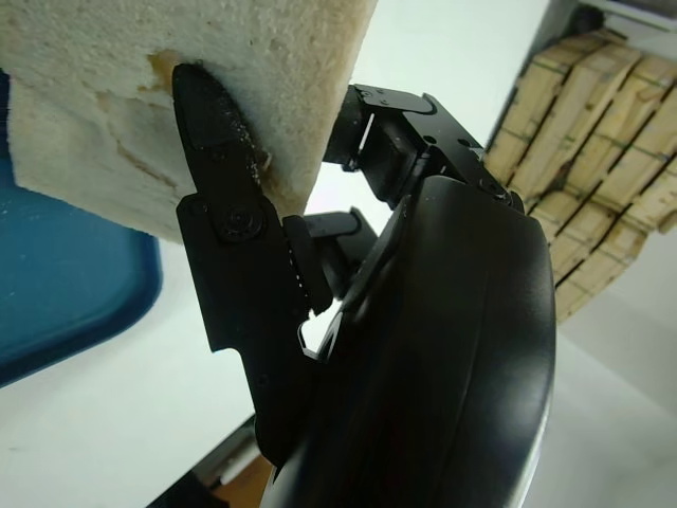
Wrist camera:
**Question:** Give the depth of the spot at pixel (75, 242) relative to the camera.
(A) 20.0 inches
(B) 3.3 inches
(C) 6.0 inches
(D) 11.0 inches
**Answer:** C

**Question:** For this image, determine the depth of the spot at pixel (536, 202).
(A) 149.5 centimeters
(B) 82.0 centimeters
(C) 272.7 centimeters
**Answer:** C

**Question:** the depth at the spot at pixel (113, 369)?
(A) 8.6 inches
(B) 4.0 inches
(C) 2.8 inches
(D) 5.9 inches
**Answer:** A

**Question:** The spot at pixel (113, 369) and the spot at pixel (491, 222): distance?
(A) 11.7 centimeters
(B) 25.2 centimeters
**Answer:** B

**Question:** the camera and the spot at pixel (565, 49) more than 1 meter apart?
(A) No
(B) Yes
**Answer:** B

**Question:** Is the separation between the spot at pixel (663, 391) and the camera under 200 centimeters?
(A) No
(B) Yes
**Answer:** A

